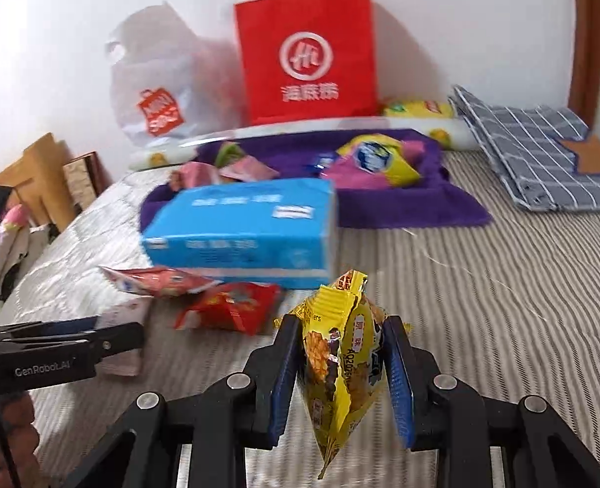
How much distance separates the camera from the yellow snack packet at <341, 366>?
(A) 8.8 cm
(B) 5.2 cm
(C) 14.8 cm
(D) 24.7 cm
A
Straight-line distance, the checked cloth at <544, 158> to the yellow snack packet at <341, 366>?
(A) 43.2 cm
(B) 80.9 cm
A
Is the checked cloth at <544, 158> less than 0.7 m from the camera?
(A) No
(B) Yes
B
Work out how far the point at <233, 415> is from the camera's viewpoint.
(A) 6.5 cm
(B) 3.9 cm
A
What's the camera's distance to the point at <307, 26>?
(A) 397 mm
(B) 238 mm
A
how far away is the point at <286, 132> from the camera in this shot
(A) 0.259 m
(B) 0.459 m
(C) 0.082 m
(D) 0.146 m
B
